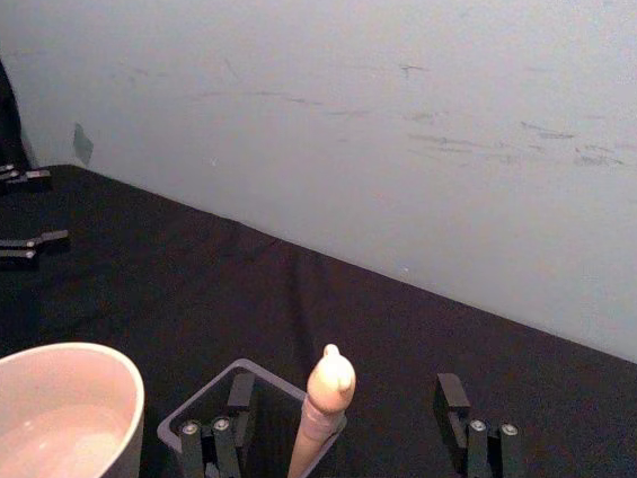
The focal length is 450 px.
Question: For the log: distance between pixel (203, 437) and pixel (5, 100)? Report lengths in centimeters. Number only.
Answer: 93.7

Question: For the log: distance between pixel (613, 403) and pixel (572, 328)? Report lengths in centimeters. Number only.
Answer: 7.9

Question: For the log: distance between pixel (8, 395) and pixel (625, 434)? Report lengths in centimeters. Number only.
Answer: 42.2

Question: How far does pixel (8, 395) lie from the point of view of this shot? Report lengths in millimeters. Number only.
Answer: 285

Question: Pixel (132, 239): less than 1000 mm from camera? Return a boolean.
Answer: True

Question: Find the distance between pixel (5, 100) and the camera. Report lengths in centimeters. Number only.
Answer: 82.6

